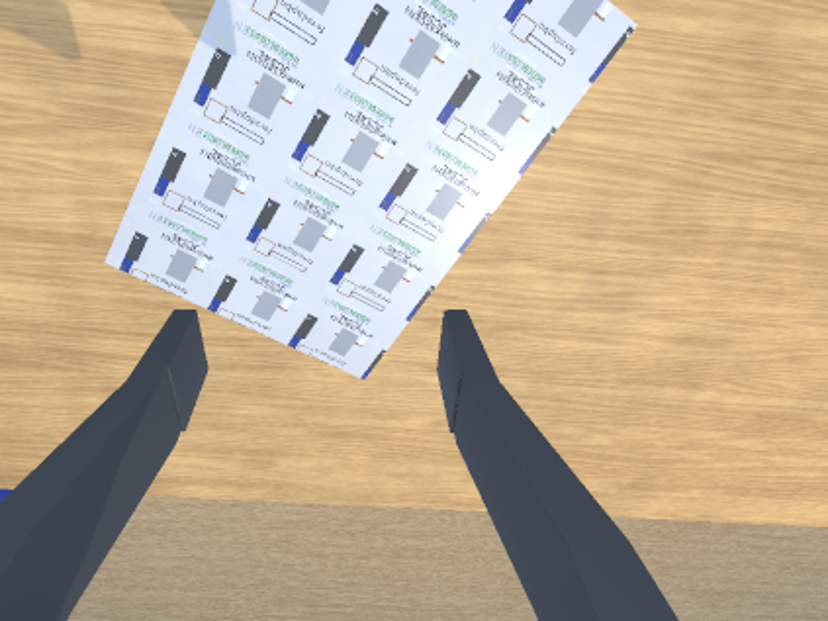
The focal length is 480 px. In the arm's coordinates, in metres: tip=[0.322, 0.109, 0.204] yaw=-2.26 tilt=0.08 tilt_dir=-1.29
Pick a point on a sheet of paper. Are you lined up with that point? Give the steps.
Sheet of paper: pixel (359, 93)
Going straight down, the gripper lands at: (326, 173)
Offset right in the image ≈ 0.020 m
Offset up in the image ≈ 0.049 m
Image right, in the arm's axes = (cos(yaw), sin(yaw)) = (cos(-2.26), sin(-2.26)) = (-0.636, -0.772)
Image up, in the arm's axes = (-sin(yaw), cos(yaw)) = (0.772, -0.636)
Move = offset right · image right + offset up · image up = 0.020 · (-0.636, -0.772) + 0.049 · (0.772, -0.636) = (0.025, -0.047) m
Goal = tip + move = (0.322, 0.109) + (0.025, -0.047) = (0.347, 0.062) m
Length of the move = √(0.025² + (-0.047)²) = 0.053 m
Lined up (within 0.02 m)? 0.053 ≥ 0.02, so no
